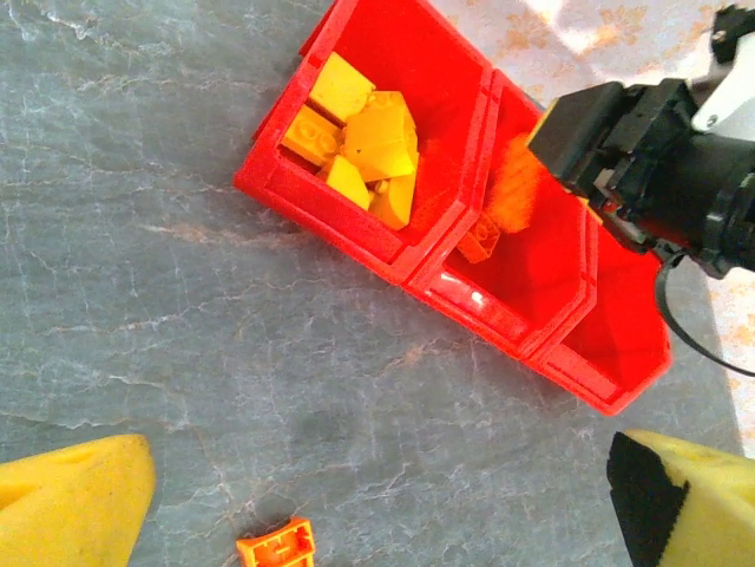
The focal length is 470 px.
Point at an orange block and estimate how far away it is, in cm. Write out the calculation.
Position in the image: (287, 548)
Edges: (237, 542), (314, 542)
Apparent size = 314 - 237 = 77 px
True size ≈ 3.7 cm
Depth = focal length × true size / apparent size = 470 × 3.7 / 77 = 22.6 cm
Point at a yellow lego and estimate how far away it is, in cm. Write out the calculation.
Position in the image: (342, 91)
Edges: (325, 111), (355, 69)
Apparent size = √((355 - 325)² + (111 - 69)²) = 52 px
True size ≈ 3.3 cm
Depth = focal length × true size / apparent size = 470 × 3.3 / 52 = 29.8 cm
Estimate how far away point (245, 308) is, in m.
0.263
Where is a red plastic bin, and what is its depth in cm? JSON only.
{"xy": [546, 300], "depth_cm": 34.5}
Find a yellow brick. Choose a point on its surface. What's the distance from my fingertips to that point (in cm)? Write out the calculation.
Where the fingertips would meet: at (377, 456), depth ≈ 9.4 cm
Yellow brick: at (342, 176), depth ≈ 28.7 cm
Ahead = object depth - fingertip depth = 28.7 - 9.4 = 19.3 cm
Right of the fingertips ≈ -1.9 cm
Down from the fingertips ≈ -10.1 cm
Straight-line distance = √(ahead² + right² + down²) = √(19.3² + (-1.9)² + (-10.1)²) = 21.9 cm
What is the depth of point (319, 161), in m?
0.306
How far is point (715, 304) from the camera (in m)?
0.712
